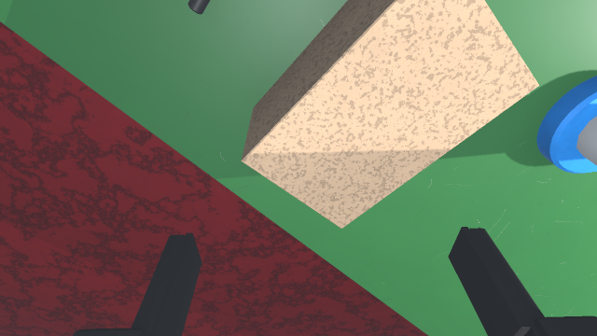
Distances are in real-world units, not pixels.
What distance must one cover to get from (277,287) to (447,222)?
1.254 m

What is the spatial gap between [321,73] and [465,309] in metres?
0.447

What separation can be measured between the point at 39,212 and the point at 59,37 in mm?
1242

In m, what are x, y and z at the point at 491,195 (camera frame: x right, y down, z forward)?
(0.201, 0.029, 0.317)

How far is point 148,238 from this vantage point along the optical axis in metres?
1.233

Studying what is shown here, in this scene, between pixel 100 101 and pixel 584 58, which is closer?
pixel 584 58

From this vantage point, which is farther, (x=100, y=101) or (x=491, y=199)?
(x=100, y=101)

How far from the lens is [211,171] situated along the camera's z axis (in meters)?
0.290

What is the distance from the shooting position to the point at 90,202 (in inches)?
43.87

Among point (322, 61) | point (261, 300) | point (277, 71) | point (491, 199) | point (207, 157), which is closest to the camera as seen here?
point (322, 61)

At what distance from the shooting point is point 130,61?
0.230 m

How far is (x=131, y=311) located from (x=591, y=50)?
1869mm

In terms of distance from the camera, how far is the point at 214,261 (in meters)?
1.329

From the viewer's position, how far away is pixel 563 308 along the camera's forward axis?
45.0cm

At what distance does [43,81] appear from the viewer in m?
0.855

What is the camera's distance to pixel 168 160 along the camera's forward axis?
1.017 m

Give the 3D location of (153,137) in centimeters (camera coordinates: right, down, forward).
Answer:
(-46.1, -9.6, 96.7)
